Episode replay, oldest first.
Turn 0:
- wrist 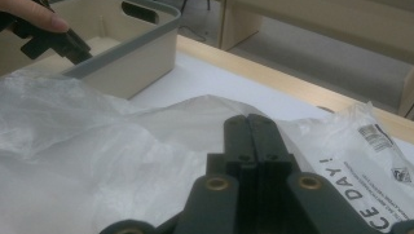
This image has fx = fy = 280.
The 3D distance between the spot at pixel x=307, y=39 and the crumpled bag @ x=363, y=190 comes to 2.27 m.
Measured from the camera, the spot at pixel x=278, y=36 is 2.31 m away.
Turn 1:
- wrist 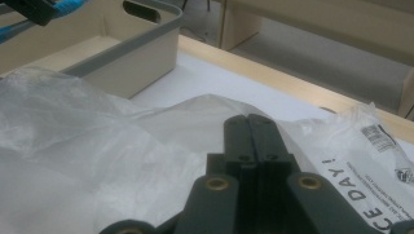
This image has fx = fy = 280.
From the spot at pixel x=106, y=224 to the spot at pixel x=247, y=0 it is 1.66 m.
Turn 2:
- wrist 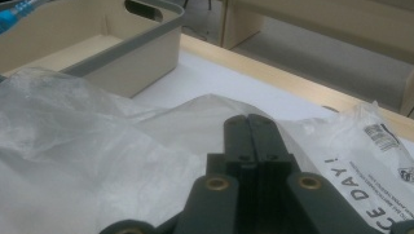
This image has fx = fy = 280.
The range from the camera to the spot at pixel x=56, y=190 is 0.28 m.
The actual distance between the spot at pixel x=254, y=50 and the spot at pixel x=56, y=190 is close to 1.94 m.
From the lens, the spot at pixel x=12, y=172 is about 0.29 m away.
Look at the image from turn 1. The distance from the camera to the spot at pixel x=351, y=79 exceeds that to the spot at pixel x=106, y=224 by 1.67 m.
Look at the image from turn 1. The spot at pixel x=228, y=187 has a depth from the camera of 0.07 m.
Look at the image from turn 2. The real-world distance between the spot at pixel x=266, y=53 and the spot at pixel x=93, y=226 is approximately 1.97 m.
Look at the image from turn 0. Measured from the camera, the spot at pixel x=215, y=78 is 0.46 m away.
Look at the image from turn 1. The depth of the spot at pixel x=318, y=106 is 0.45 m.
